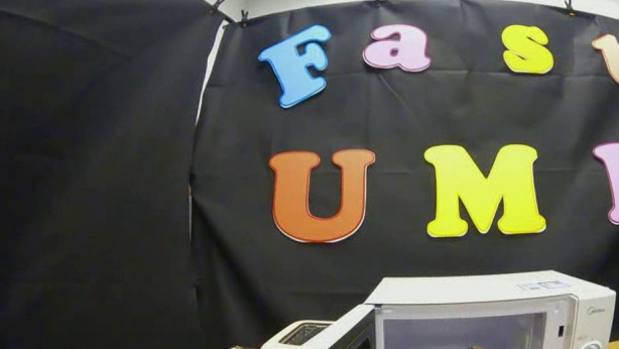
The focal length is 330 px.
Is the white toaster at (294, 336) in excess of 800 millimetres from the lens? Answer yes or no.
No

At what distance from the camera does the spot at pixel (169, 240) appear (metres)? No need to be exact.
Around 0.89 metres.

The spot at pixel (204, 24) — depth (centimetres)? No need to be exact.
Approximately 107 centimetres.

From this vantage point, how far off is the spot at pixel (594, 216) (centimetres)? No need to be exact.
Roughly 61 centimetres.

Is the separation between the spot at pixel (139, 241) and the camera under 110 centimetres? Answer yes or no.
Yes

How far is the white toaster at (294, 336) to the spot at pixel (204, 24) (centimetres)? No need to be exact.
~119 centimetres

